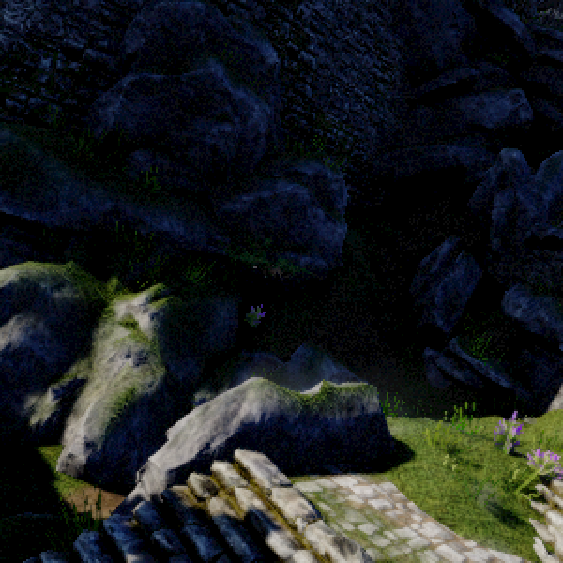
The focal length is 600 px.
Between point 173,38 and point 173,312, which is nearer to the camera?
point 173,312

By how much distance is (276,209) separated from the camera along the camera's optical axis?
1662 centimetres

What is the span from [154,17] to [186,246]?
618cm

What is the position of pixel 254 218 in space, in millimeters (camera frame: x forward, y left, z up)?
(16455, 641, 1623)

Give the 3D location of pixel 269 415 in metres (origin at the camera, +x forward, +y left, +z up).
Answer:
(8.00, 0.13, -1.81)

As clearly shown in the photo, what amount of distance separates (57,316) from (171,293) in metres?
2.36

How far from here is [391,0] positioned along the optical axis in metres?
23.2

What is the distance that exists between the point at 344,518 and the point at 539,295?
413 inches

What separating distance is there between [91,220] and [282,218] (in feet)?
16.9

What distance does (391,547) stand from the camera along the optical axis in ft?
22.2

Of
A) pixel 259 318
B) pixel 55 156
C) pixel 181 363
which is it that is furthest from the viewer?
pixel 259 318

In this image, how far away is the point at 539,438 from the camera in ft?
39.2

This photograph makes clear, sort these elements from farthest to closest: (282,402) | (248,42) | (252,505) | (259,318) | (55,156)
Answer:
(248,42), (259,318), (55,156), (282,402), (252,505)

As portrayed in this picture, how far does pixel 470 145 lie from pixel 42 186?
1638 cm

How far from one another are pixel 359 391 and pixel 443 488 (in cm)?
194

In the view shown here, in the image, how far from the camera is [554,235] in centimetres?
1669

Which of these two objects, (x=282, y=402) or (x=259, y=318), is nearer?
(x=282, y=402)

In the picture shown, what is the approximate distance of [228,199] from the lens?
53.7 ft

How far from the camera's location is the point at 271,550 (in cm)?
653

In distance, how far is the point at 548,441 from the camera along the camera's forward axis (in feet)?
37.1

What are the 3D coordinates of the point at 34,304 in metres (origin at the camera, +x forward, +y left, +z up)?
(11.54, 4.37, -0.48)

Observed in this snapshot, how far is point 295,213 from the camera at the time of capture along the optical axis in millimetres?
17016
